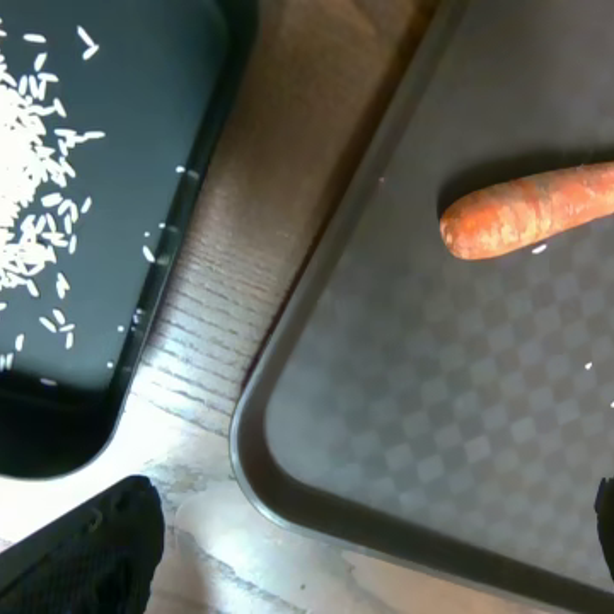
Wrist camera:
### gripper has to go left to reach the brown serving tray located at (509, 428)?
No

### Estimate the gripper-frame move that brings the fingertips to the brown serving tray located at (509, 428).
0.065 m right, 0.099 m down, 0.145 m forward

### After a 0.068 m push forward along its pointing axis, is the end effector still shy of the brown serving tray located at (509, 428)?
Yes

